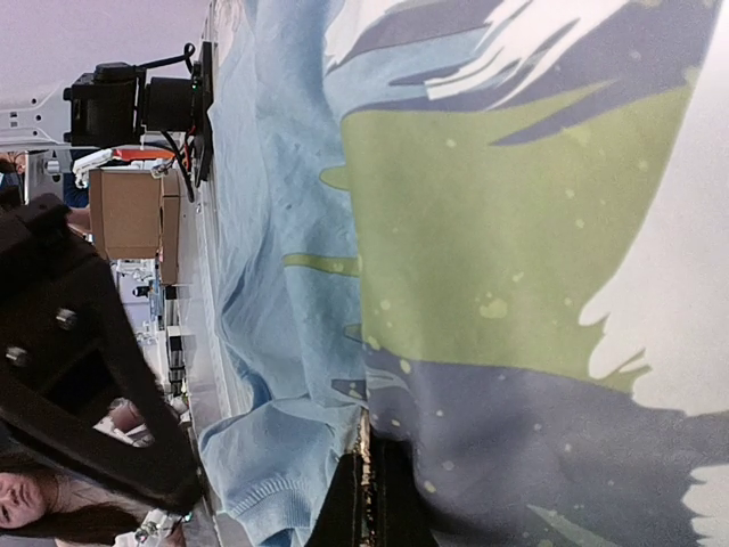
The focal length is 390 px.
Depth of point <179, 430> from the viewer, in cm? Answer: 9.6 cm
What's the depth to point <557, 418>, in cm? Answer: 5.7 cm
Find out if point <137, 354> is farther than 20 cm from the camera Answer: no
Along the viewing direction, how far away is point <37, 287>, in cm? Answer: 9.8 cm
